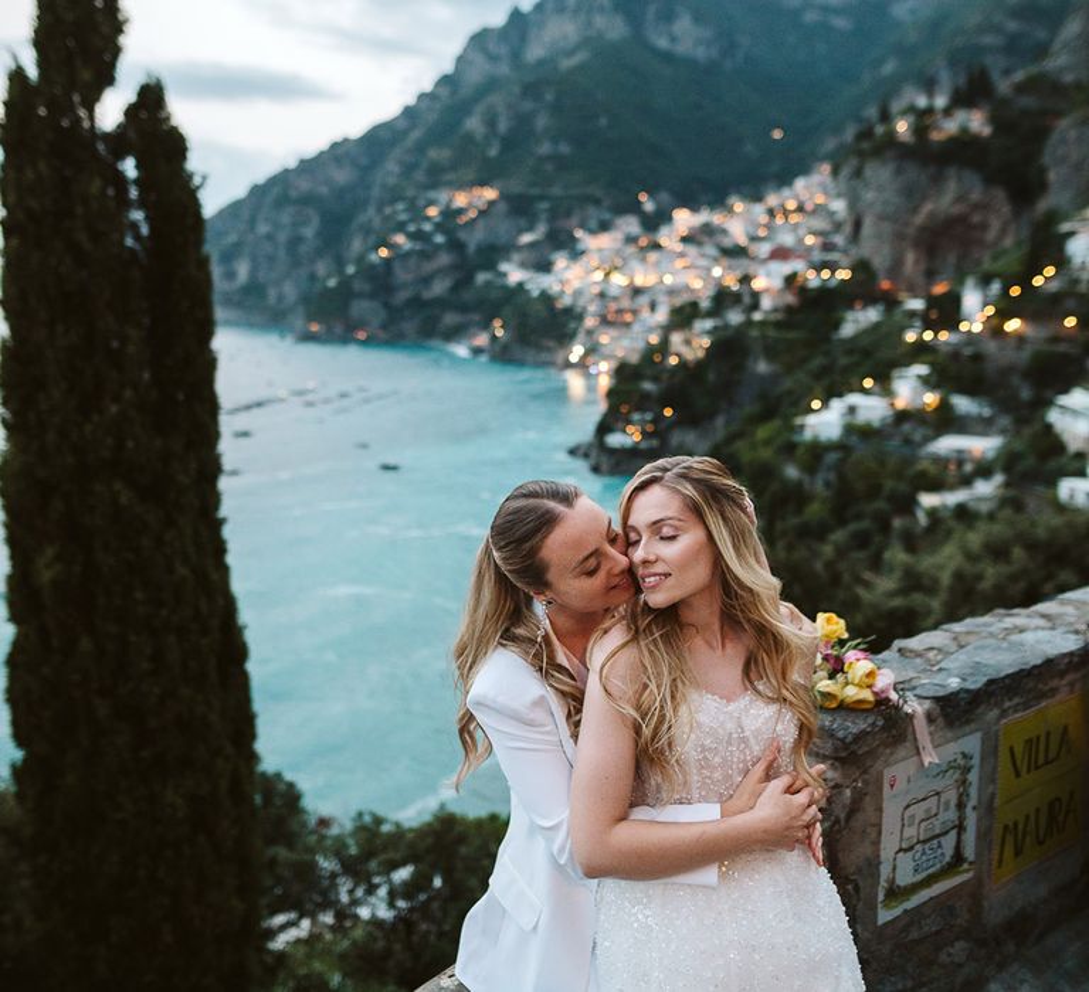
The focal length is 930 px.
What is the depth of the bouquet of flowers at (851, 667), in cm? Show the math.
Edges: (831, 612), (831, 709)
Actual size ≈ 19.6 cm
Apparent size = 709 − 612 = 97 px
Depth = focal length × actual size ÷ apparent size = 930 × 19.6 ÷ 97 = 187.9 cm
